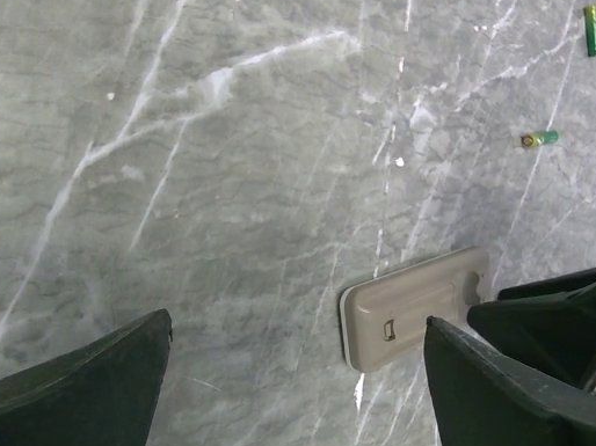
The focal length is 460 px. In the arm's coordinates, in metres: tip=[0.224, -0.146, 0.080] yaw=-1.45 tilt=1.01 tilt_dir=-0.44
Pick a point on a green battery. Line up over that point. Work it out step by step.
Green battery: pixel (590, 12)
Going straight down, the gripper lands at: (201, 299)
Error right in the picture ≈ 0.369 m
Error up in the picture ≈ 0.234 m
Picture right, in the arm's axes = (cos(yaw), sin(yaw)) = (cos(-1.45), sin(-1.45)) = (0.121, -0.993)
Picture up, in the arm's axes = (-sin(yaw), cos(yaw)) = (0.993, 0.121)
Move = error right * picture right + error up * picture up = 0.369 * (0.121, -0.993) + 0.234 * (0.993, 0.121) = (0.277, -0.338) m
Target = tip + move = (0.224, -0.146) + (0.277, -0.338) = (0.501, -0.484) m
Distance to move = sqrt(0.277^2 + (-0.338)^2) = 0.437 m
Lined up already (within 0.02 m)? 0.437 >= 0.02, so no
